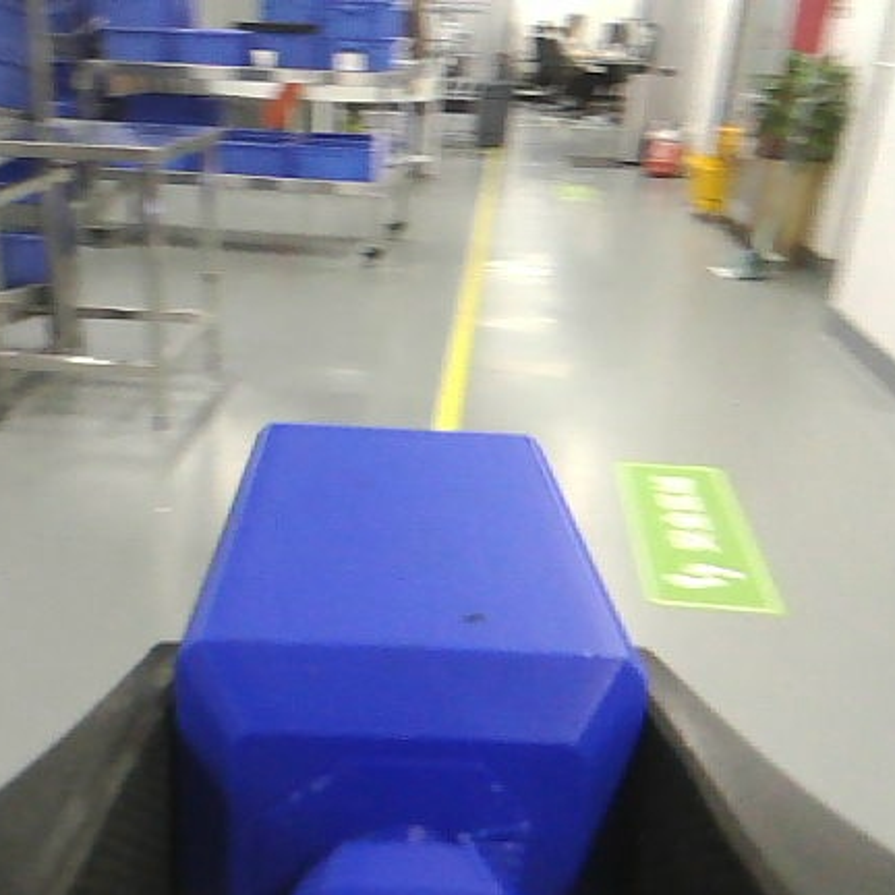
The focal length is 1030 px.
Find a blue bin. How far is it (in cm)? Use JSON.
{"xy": [411, 688], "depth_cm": 10.3}
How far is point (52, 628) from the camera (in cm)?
196.4
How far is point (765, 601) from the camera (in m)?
2.150
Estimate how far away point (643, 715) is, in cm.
10.4
